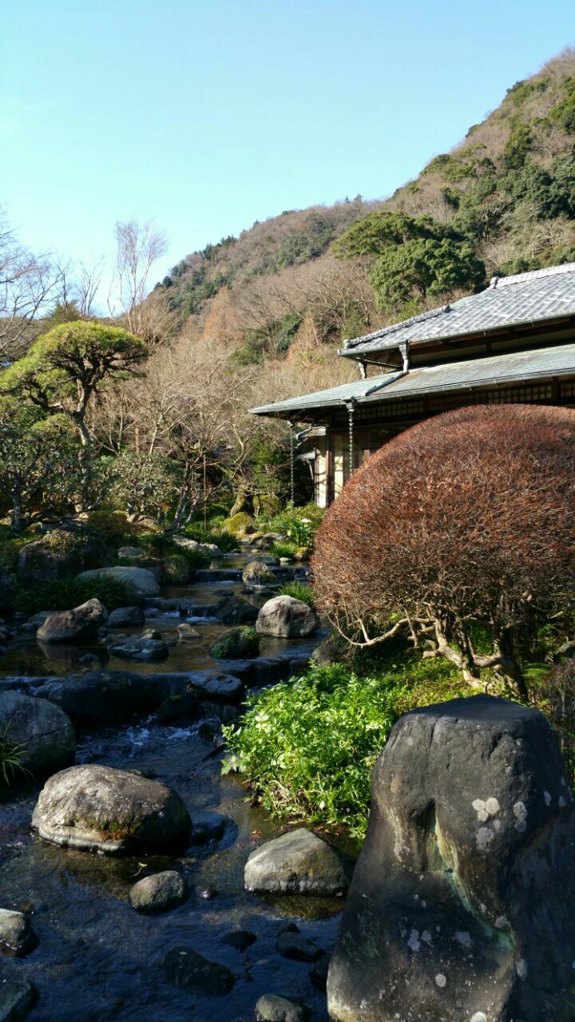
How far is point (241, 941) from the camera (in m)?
3.826
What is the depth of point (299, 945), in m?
3.719
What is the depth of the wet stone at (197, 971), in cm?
352.1
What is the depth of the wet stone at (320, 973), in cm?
348.4
